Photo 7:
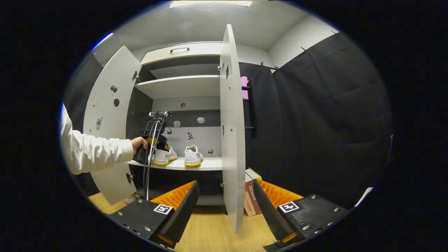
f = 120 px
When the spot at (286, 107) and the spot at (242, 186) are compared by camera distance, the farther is the spot at (286, 107).
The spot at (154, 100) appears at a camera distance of 27.5in.
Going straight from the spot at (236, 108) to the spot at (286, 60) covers 68.5in.
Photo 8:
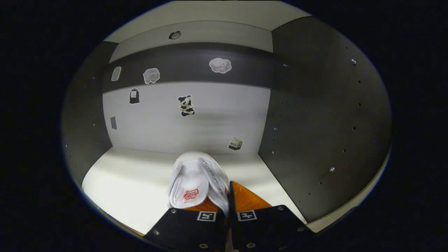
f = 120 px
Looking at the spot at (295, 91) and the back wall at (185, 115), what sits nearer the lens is the spot at (295, 91).
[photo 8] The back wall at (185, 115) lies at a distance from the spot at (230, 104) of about 4.5in.
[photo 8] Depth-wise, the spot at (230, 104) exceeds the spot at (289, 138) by 2.7in.
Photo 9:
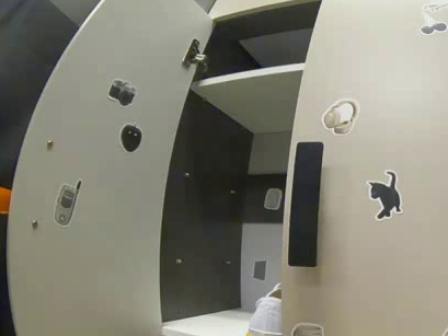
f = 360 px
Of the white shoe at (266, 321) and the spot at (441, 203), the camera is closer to the spot at (441, 203).
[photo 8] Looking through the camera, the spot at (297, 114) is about 6.8in away.
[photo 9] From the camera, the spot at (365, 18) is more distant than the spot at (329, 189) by 2.7in.
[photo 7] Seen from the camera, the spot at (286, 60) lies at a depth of 46.5in.
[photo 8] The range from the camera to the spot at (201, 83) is 9.1in.
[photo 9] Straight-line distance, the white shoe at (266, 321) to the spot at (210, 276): 10.8in.
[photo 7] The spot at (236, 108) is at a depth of 7.4in.
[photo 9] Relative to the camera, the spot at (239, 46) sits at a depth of 29.8in.
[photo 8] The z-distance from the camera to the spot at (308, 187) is 4.6in.
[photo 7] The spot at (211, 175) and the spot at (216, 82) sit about 25.4in from each other.
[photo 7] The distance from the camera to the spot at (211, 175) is 26.5in.
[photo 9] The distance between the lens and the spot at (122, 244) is 19.6in.
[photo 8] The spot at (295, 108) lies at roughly 7.0in from the camera.
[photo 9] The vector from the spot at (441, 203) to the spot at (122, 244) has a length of 17.1in.
